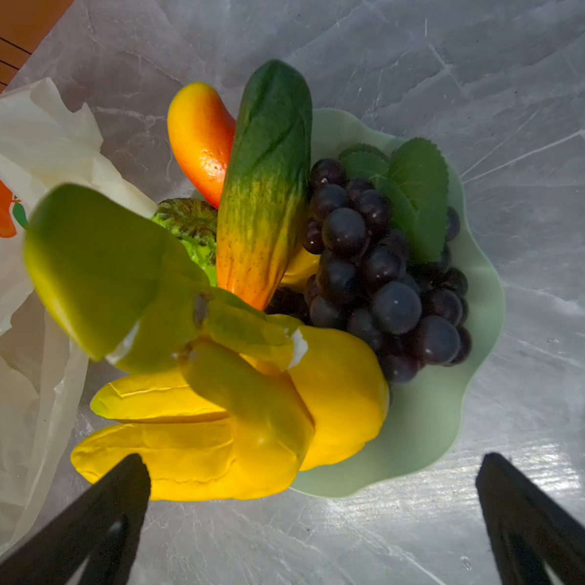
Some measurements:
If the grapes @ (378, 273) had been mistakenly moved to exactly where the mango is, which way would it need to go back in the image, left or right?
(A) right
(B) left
A
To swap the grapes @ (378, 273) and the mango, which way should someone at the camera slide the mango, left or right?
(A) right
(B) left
A
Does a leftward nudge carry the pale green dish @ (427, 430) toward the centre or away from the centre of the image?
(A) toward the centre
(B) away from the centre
A
